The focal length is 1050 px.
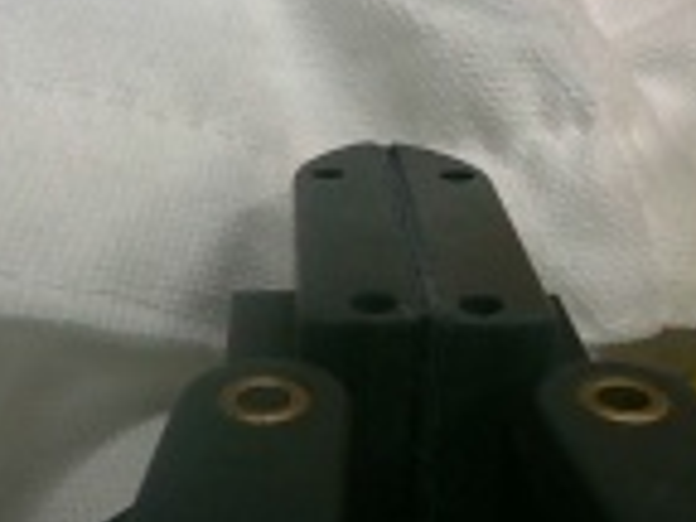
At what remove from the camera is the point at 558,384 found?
0.08 m

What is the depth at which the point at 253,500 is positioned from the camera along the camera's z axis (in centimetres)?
6.4

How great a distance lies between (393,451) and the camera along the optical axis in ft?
0.27

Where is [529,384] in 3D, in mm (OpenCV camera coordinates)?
(14, 10, 82)

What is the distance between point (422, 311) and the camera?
82mm

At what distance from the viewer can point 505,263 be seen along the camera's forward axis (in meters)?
0.09

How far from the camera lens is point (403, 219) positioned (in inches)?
3.88

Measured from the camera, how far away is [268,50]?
0.426 feet

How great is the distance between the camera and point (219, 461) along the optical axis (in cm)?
6.8

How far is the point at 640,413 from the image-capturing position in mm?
75

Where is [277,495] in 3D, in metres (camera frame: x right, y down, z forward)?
(-0.004, 0.015, 0.065)

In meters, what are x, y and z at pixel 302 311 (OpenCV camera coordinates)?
(-0.004, 0.004, 0.082)
